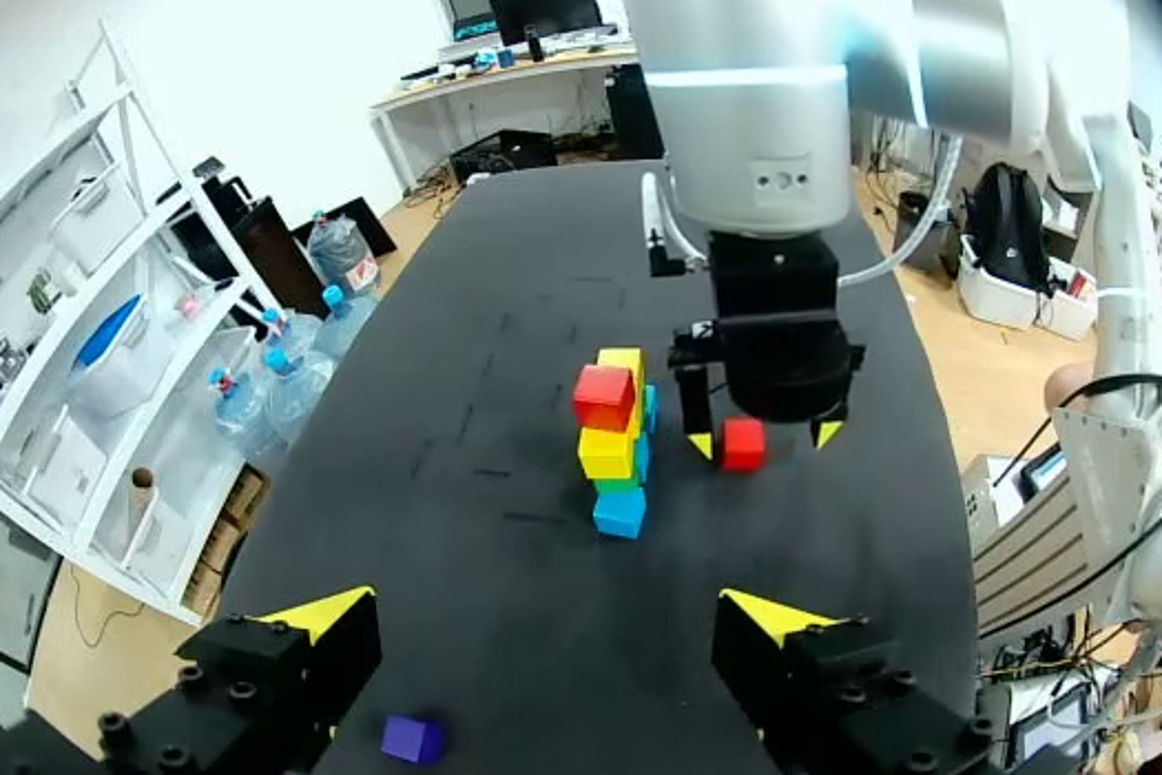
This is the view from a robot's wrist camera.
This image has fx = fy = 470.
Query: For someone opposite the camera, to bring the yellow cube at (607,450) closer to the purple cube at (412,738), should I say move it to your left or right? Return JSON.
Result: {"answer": "right"}
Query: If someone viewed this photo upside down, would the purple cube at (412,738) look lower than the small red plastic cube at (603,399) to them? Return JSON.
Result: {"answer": "no"}
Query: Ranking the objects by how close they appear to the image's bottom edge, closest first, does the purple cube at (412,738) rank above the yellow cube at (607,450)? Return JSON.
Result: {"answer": "yes"}
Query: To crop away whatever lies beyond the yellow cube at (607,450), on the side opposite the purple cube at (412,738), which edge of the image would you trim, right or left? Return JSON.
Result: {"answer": "right"}
